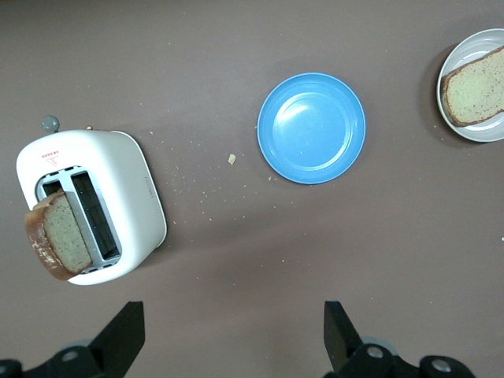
Question: Between the blue plate seen at <312, 121> and the slice, which one has the shorter length in reality?
Answer: slice

Question: To get the slice over to the blue plate seen at <312, 121>, would it have to go right or left in the image?
Answer: right

Question: Which side of the image would the toaster move toward on its way to the blue plate seen at <312, 121>, the left or the right?
Answer: right

